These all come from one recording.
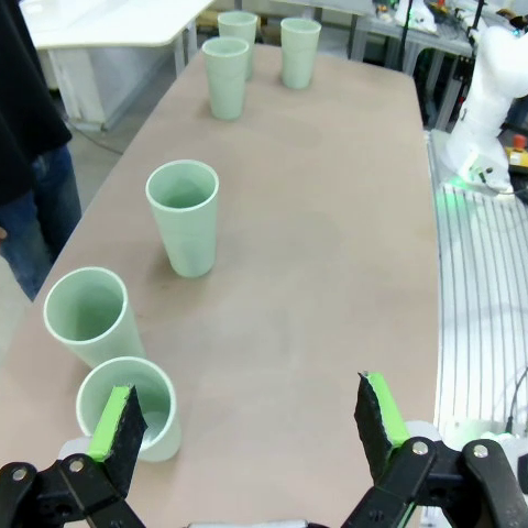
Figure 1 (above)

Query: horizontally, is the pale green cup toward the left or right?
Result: left
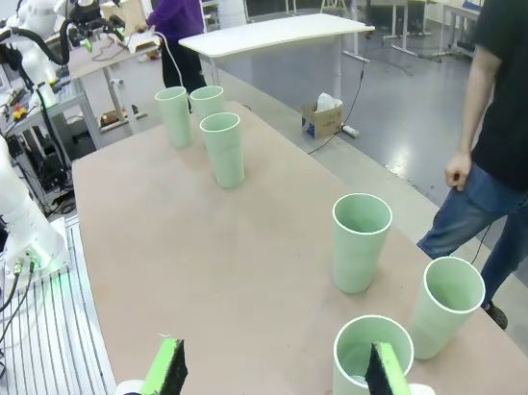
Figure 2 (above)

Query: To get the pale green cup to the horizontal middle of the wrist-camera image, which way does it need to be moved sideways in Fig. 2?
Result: left
